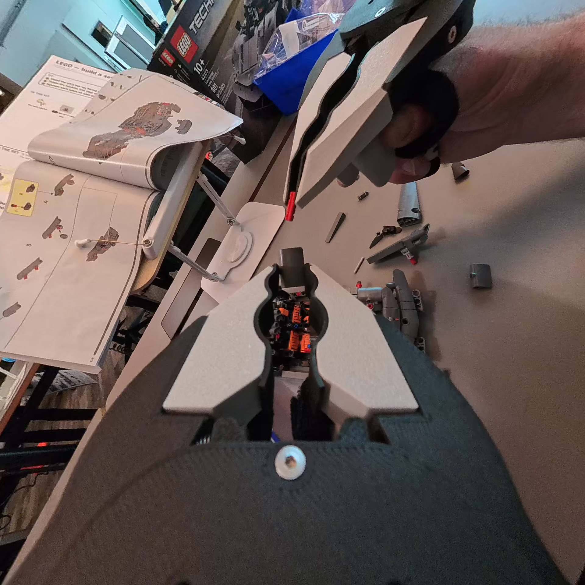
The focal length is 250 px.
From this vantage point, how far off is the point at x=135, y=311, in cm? around 275.1 cm
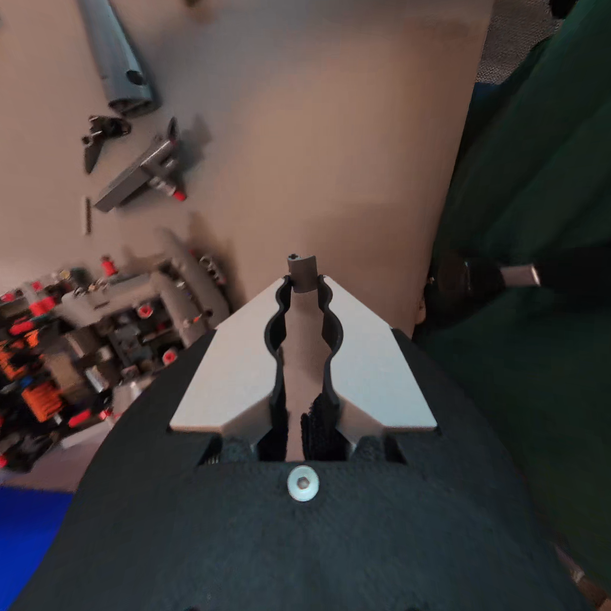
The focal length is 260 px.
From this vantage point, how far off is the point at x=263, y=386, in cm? around 7.3 cm
